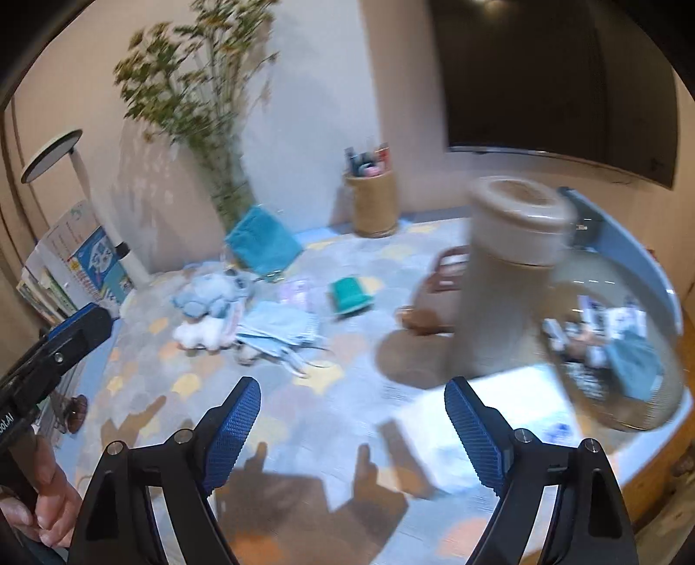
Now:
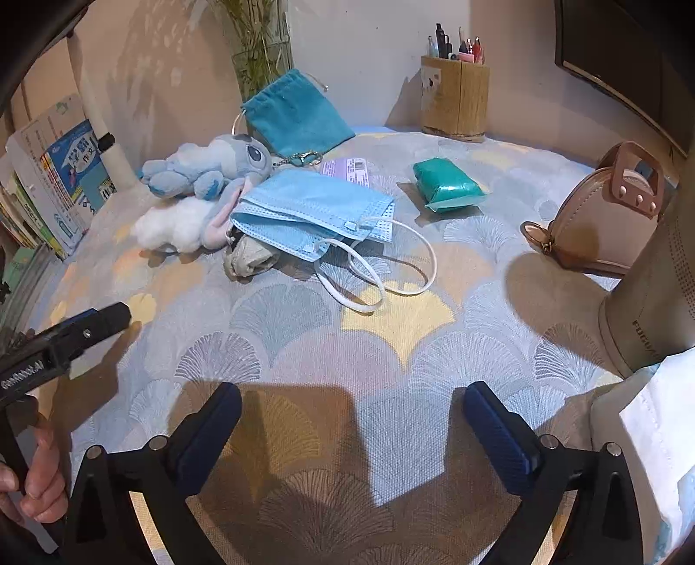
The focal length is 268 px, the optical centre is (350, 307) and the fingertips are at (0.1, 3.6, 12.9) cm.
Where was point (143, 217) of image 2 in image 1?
[180, 328]
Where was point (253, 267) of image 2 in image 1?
[251, 359]
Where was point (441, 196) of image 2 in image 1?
[345, 306]
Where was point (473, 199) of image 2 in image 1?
[364, 303]
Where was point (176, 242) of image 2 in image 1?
[205, 344]
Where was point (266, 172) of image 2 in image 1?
[249, 293]
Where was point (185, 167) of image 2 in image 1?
[202, 299]
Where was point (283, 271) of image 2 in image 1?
[266, 359]
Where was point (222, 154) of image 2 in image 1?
[222, 286]
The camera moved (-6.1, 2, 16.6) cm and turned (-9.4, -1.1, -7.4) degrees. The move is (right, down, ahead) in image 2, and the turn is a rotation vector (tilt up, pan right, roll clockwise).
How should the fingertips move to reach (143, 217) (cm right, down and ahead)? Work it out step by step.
Match in image 1: (180, 328)
Lens distortion: too large to triangulate
Depth by eye ≈ 16.7 cm
Right of the camera ≈ -17.6 cm
Down from the camera ≈ -7.6 cm
From the fingertips = (right, down, depth) - fingertips = (-17.6, -7.6, 16.7) - (0.1, 3.6, 12.9) = (-17.7, -11.2, 3.8) cm
Between the fingers? no
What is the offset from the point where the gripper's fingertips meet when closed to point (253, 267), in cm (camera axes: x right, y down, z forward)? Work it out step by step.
Match in image 1: (251, 359)
Lens distortion: too large to triangulate
Depth by eye ≈ 15.3 cm
Right of the camera ≈ -5.8 cm
Down from the camera ≈ -2.4 cm
From the fingertips = (right, down, depth) - fingertips = (-5.8, -2.4, 15.3) - (0.1, 3.6, 12.9) = (-5.9, -6.0, 2.4) cm
Between the fingers? no
